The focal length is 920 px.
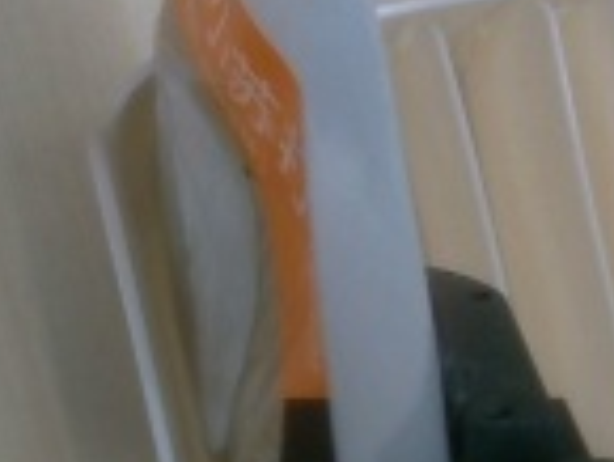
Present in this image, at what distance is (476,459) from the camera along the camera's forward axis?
77 mm

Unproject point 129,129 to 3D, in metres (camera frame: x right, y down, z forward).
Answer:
(-0.053, -0.030, 0.277)

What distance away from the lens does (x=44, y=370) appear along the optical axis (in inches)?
10.68

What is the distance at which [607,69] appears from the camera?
26.3 cm

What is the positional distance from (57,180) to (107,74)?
0.114 ft

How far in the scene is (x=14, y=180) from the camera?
0.891 feet

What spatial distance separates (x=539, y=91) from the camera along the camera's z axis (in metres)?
0.27

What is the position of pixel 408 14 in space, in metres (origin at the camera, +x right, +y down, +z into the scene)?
(0.029, -0.060, 0.262)

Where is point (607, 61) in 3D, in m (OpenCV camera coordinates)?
(0.086, -0.048, 0.263)

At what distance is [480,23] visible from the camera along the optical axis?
276 mm

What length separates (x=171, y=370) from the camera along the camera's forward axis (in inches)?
10.92

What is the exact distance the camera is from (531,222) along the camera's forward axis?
0.28 meters

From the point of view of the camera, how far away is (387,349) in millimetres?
78
